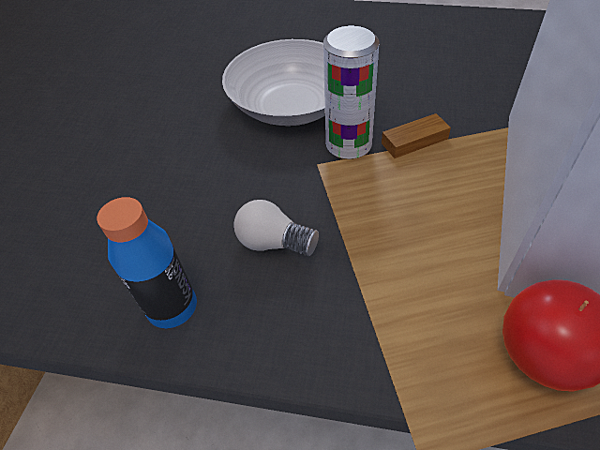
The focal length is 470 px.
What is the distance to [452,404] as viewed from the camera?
1.150 ft

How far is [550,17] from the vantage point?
0.425m

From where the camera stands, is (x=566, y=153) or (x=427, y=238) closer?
(x=566, y=153)

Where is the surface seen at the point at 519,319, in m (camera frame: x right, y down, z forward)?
(0.159, 0.068, 0.330)

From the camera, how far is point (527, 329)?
32.2 centimetres

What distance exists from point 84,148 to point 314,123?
0.276m

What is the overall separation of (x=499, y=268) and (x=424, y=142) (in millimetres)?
174

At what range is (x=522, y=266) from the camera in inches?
14.53

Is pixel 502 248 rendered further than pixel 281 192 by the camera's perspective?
No

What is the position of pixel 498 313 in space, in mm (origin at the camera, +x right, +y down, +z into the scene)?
(171, 76, 395)

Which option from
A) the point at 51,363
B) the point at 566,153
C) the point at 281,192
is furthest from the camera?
the point at 281,192

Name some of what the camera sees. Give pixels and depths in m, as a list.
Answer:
- can [350,90]: 0.451 m
- bowl [278,82]: 0.622 m
- bottle [146,263]: 0.341 m
- bulb [272,229]: 0.422 m

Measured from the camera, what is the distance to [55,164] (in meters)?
0.554

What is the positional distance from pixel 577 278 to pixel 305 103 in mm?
373

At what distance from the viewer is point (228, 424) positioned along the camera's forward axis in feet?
3.355

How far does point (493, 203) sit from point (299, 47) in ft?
1.068

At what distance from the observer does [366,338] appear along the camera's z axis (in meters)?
0.391

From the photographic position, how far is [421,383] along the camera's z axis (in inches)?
14.25
